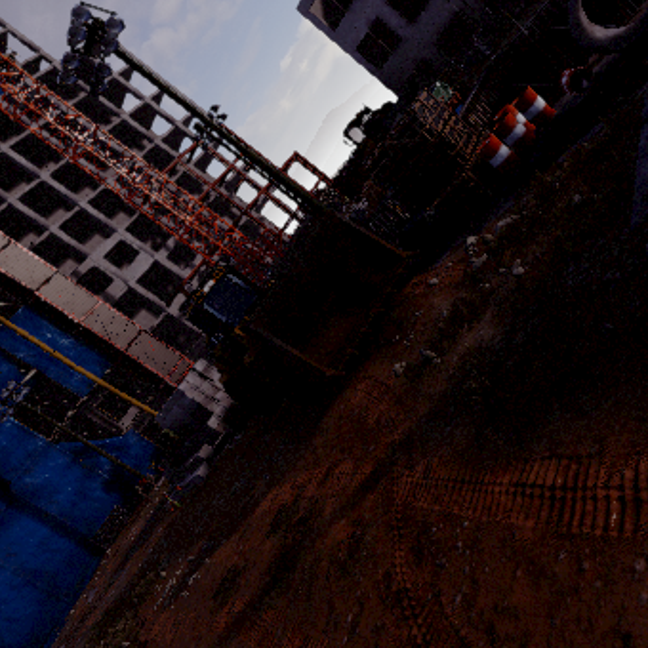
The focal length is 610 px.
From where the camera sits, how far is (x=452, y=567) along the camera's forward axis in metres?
6.11

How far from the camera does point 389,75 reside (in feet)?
140

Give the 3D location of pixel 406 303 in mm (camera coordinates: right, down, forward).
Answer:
(2006, -463, 14159)

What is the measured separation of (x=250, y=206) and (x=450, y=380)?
56038mm

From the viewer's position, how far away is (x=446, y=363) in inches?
381

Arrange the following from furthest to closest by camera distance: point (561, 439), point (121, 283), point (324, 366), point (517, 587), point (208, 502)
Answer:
point (121, 283)
point (208, 502)
point (324, 366)
point (561, 439)
point (517, 587)

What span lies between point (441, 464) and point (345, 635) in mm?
2300

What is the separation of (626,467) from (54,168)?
6319 centimetres

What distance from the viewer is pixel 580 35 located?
12.2 meters

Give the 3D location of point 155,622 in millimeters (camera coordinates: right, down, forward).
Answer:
(-4280, 7759, 16367)

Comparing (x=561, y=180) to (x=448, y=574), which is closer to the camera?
(x=448, y=574)

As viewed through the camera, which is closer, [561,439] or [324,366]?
[561,439]

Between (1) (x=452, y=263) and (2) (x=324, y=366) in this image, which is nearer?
(1) (x=452, y=263)

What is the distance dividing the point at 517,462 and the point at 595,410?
3.38 feet

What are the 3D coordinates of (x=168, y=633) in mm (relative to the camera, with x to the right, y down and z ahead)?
(-3477, 7119, 14432)

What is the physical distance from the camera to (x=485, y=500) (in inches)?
247

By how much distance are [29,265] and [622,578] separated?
176 feet

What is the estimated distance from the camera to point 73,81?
62.1ft

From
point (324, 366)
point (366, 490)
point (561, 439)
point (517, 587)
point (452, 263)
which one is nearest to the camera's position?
point (517, 587)

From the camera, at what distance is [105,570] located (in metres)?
36.4

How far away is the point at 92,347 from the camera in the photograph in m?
51.3

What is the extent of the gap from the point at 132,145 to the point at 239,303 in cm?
5603

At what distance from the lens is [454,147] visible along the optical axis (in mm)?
14738
